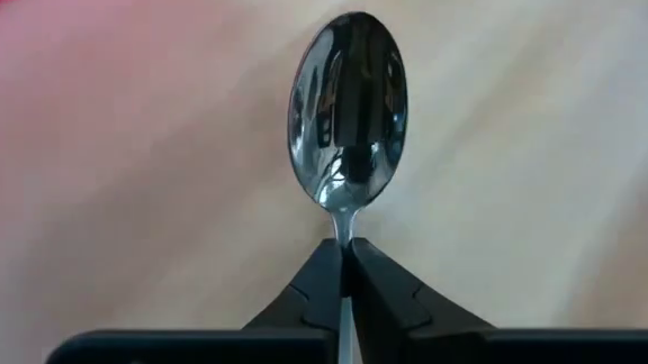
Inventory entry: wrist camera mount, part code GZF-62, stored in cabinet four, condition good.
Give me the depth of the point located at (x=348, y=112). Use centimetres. 10 centimeters
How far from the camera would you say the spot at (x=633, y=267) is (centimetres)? 14 centimeters
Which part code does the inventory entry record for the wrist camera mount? The recorded part code is GZF-62.
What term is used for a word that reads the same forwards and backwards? Such a word is called a palindrome.
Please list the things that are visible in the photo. A metal spoon, black gripper fingers, a pale blurred surface
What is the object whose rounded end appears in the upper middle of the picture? It is a shiny metal spoon.
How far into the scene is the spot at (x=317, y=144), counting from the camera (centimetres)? 10 centimeters
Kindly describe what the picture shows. The picture shows a shiny metal spoon held between the black fingers of a gripper, above a pale, blurred surface.
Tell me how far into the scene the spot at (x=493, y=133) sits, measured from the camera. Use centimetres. 14 centimeters
